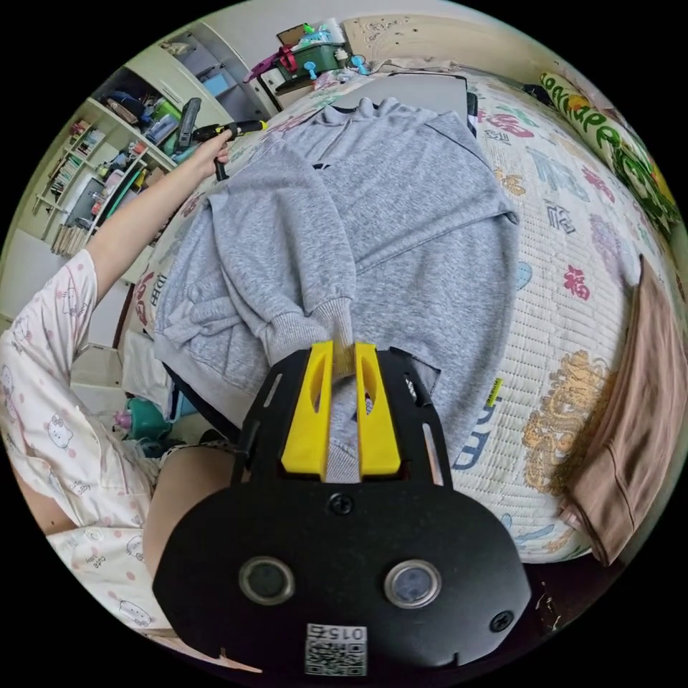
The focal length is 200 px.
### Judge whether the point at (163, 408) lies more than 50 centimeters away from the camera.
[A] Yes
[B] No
[A] Yes

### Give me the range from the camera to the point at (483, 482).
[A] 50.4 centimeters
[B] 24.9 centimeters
[B] 24.9 centimeters

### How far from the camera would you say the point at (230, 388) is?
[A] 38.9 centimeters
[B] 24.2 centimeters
[A] 38.9 centimeters

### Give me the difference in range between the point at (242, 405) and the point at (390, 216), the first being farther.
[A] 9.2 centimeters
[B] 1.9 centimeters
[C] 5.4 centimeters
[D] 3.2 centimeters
[C] 5.4 centimeters

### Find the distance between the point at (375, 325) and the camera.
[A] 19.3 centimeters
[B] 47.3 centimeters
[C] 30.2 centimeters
[C] 30.2 centimeters

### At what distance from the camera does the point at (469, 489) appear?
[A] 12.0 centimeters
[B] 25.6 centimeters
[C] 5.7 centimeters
[B] 25.6 centimeters

